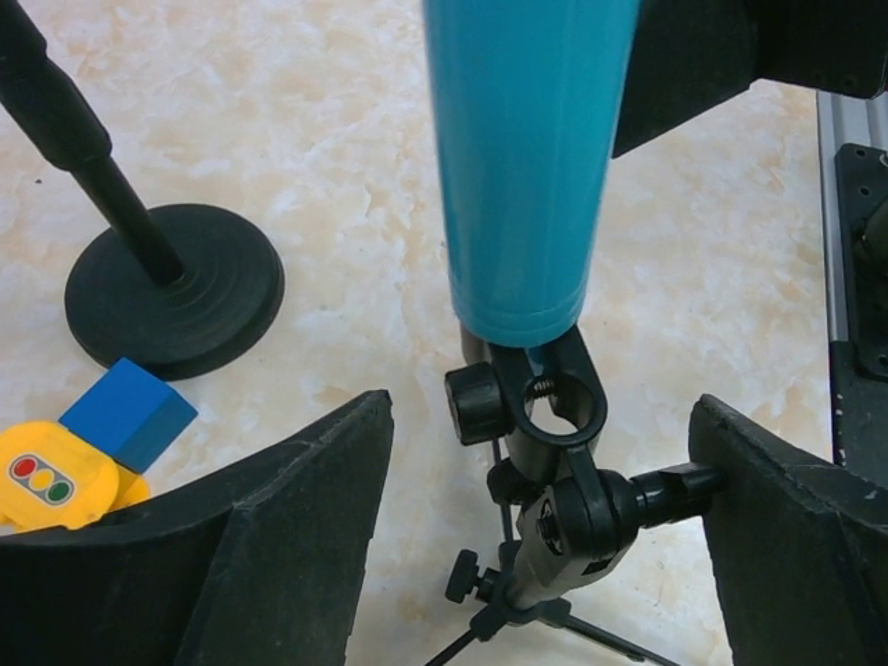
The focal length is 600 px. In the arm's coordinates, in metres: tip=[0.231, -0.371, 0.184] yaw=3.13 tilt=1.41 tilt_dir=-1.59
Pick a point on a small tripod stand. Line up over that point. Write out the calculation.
Small tripod stand: at (587, 507)
Spot straight below the gripper: (534, 411)
Offset right in the image ~ 0.008 m
Offset up in the image ~ -0.029 m
Image right, in the arm's axes = (cos(yaw), sin(yaw)) = (cos(3.13), sin(3.13)) = (-1.000, 0.012)
Image up, in the arm's axes = (-sin(yaw), cos(yaw)) = (-0.012, -1.000)
Move = offset right * image right + offset up * image up = 0.008 * (-1.000, 0.012) + (-0.029) * (-0.012, -1.000) = (-0.008, 0.029) m
Target = tip + move = (0.231, -0.371) + (-0.008, 0.029) = (0.223, -0.342) m
Length of the move = sqrt((-0.008)**2 + 0.029**2) = 0.030 m
Lined up already (within 0.02 m)? 0.030 >= 0.02, so no
